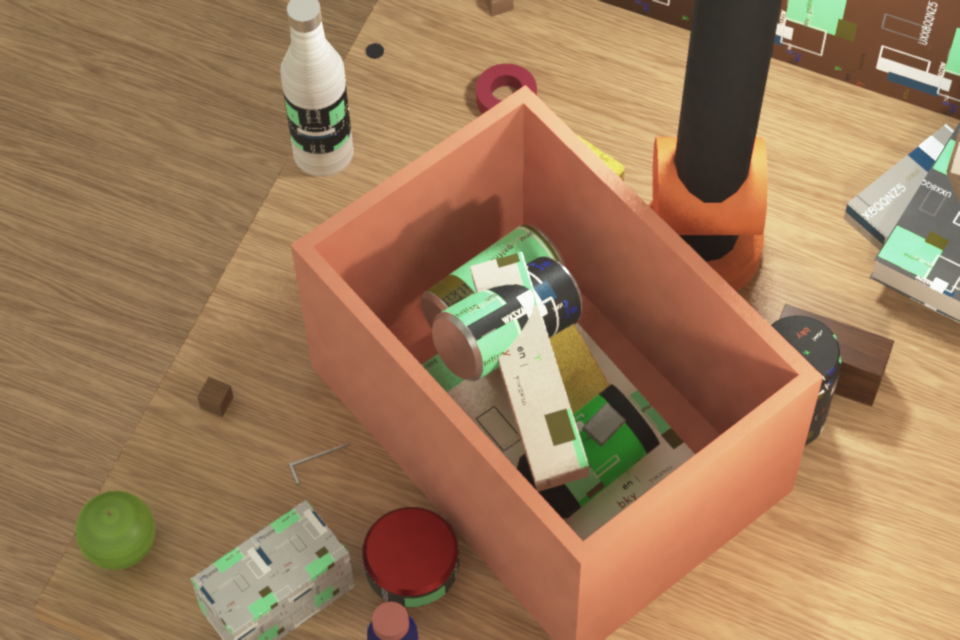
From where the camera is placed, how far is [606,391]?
1.889 metres

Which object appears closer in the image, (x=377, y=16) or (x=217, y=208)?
(x=377, y=16)

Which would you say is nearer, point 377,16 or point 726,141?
point 726,141

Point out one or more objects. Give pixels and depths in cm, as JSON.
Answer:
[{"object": "block", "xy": [215, 396], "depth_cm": 198.5}, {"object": "can", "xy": [411, 556], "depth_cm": 189.0}]

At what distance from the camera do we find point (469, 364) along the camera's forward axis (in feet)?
5.990

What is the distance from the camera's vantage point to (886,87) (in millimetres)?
2157

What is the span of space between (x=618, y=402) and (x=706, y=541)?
145 millimetres

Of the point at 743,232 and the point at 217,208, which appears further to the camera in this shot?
the point at 217,208

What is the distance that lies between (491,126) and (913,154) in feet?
1.511

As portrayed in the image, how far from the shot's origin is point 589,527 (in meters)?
1.910

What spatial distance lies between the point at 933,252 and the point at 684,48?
36.1 cm

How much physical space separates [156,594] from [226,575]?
0.107 m

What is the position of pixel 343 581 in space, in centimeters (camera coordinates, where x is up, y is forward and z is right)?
(-22.9, 188.7, -12.0)

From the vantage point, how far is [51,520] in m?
2.925

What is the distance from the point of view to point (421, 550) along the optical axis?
1.893 m

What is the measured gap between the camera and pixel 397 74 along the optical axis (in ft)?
7.184

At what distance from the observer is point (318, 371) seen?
2013mm

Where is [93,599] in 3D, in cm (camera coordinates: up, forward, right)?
(-24.8, 191.2, -34.3)
